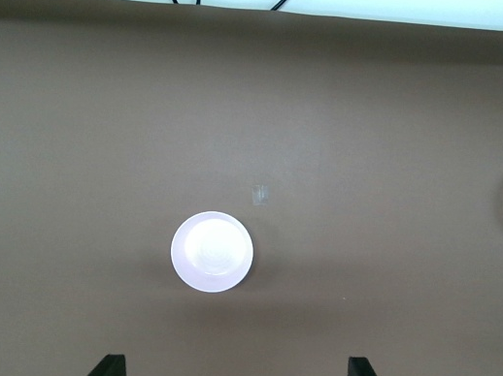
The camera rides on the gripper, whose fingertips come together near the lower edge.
How far in front of the end effector tip, along its axis, is the white bowl at (213, 244) (inches)?
16.6 inches
Tell me whether the white bowl at (213, 244) sits left of the fingers.
yes
